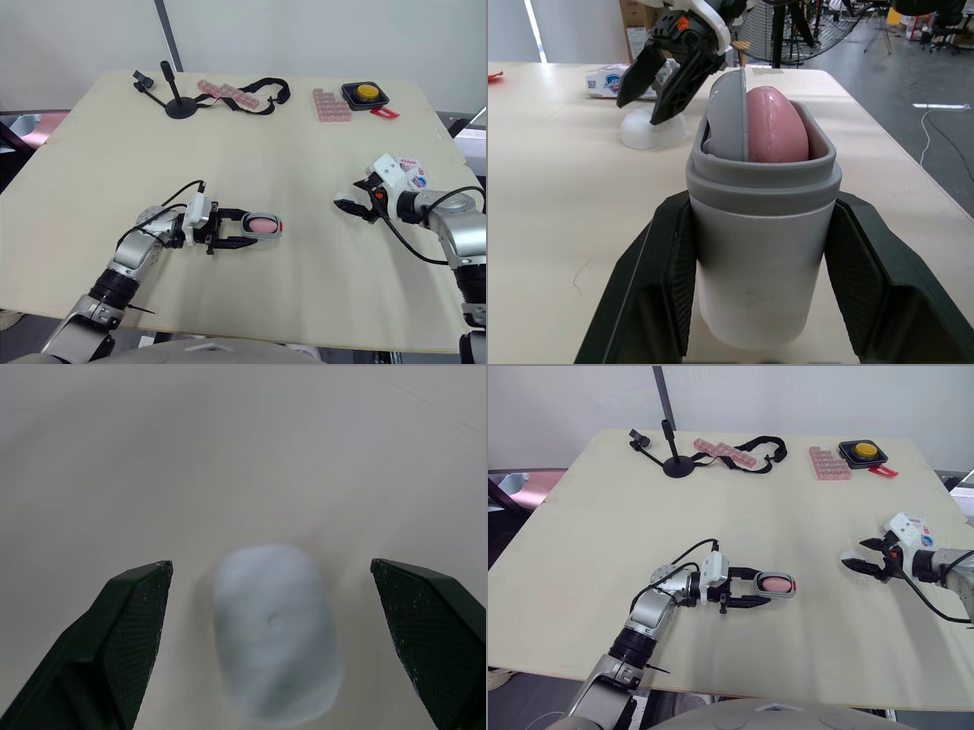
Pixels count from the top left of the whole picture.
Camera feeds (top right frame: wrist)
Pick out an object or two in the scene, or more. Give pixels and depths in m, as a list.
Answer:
- pink soap bar [772,124]: 0.077 m

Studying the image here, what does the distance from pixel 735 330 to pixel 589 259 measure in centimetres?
11.1

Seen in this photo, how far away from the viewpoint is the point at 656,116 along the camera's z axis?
0.267 meters

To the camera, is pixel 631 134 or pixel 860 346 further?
pixel 631 134

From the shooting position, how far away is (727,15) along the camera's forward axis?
27.4cm

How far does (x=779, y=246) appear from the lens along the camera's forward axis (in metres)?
0.074

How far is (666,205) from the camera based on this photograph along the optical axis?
81 millimetres

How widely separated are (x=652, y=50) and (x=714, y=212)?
10.71 inches

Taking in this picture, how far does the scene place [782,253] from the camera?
7.6 cm

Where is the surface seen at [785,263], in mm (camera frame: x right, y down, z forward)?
(14, 22, 78)

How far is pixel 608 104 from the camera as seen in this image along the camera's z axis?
397mm

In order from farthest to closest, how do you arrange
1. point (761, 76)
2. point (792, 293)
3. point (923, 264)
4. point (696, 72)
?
1. point (761, 76)
2. point (696, 72)
3. point (792, 293)
4. point (923, 264)

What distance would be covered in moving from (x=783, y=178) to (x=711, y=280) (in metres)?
0.041

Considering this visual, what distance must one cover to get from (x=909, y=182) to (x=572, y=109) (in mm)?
389

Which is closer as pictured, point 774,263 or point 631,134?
point 774,263

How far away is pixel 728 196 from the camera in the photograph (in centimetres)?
6.9

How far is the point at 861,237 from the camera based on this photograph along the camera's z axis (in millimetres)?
70

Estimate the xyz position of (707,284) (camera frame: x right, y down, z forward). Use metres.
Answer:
(-0.007, 0.031, 0.091)
